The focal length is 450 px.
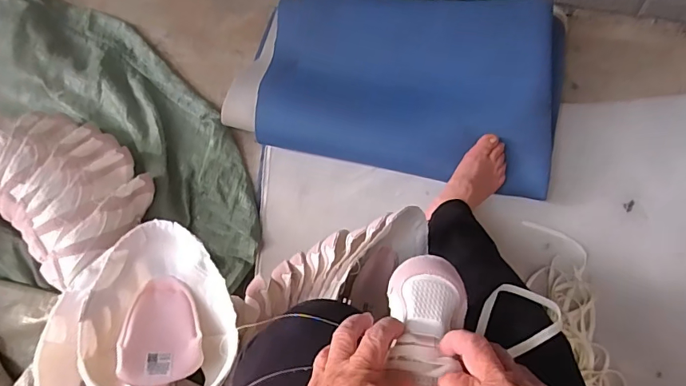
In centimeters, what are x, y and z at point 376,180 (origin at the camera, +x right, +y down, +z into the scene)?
(6.2, -2.4, 81.8)

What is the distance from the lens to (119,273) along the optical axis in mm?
521

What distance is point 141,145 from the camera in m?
0.858

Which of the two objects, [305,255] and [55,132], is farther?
[55,132]

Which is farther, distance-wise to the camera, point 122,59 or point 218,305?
point 122,59

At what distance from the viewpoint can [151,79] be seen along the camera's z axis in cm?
93.5

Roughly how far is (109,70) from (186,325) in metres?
0.635

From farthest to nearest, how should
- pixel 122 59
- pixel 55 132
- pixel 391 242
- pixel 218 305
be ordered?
pixel 122 59
pixel 55 132
pixel 391 242
pixel 218 305

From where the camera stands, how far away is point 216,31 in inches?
38.87

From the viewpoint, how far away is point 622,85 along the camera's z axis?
0.887 metres

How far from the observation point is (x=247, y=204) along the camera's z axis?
813 mm

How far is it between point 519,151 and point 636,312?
0.326m

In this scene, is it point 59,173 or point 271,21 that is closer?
point 59,173

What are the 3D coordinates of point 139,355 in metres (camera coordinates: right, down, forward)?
(-0.212, 0.169, 0.489)

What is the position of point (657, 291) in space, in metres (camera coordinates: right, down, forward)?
(0.524, 0.163, 0.721)

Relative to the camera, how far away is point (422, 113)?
818 mm

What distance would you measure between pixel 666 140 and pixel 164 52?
999mm

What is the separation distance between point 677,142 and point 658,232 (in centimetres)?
16.8

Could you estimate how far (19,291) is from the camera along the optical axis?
75.8 centimetres

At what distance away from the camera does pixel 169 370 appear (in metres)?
0.490

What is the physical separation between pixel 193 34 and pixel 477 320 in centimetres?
86.1

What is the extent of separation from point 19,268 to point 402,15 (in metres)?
0.805

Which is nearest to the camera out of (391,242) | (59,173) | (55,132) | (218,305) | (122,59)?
(218,305)
